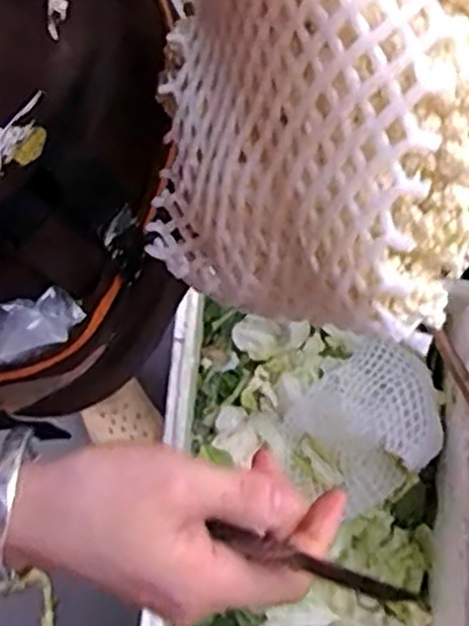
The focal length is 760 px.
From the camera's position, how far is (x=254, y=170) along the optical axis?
0.342 meters

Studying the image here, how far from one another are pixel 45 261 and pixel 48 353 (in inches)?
2.66

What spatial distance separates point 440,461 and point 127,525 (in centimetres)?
91.1

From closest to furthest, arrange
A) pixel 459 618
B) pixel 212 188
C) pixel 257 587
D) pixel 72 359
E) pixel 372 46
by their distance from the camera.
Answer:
pixel 372 46
pixel 257 587
pixel 212 188
pixel 72 359
pixel 459 618

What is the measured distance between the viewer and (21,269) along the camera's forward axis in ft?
1.508

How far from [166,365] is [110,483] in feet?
2.529

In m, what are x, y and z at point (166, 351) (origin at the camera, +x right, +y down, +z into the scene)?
(-0.093, 0.051, 1.082)

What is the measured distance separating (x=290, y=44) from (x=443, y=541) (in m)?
0.998

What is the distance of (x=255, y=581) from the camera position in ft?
1.007

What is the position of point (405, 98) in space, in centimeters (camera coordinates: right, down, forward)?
(6.3, -7.9, 27.2)

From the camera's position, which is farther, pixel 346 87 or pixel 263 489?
pixel 263 489

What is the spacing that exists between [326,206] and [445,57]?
7.8 centimetres

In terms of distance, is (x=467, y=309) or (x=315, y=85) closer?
(x=315, y=85)

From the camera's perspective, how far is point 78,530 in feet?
1.000

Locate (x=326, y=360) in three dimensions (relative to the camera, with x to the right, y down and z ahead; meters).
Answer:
(0.147, 0.073, 1.214)

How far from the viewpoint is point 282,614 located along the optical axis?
3.905ft

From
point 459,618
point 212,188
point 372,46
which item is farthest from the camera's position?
point 459,618

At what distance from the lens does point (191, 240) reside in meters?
0.399

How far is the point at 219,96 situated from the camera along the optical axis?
0.356m

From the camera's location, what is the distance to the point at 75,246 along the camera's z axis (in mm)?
468

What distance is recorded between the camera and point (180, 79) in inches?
14.93

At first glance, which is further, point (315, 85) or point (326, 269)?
point (326, 269)

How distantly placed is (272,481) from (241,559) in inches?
1.35
